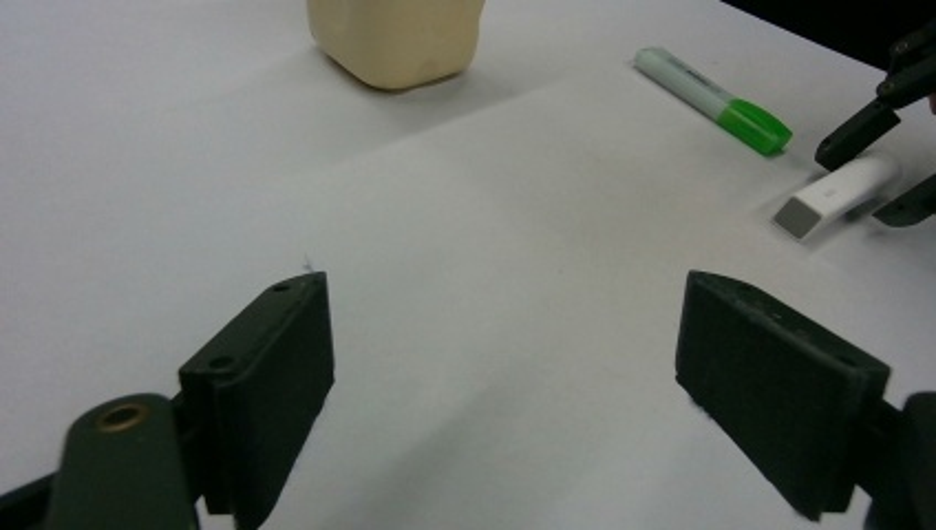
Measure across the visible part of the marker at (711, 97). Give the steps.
Real span ≈ 11.9 cm
Opposite edges: (641, 50), (783, 145)
Span in the image = √((783 - 641)² + (145 - 50)²) = 171 px
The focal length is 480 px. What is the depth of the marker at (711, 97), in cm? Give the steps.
Depth = focal length · real span / span in the image = 480 · 11.9 / 171 = 33.4 cm
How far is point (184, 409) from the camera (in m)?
0.07
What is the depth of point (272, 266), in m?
0.18
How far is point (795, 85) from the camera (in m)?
0.39
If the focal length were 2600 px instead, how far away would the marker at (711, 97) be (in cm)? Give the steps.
Depth = focal length · real span / span in the image = 2600 · 11.9 / 171 = 180.9 cm
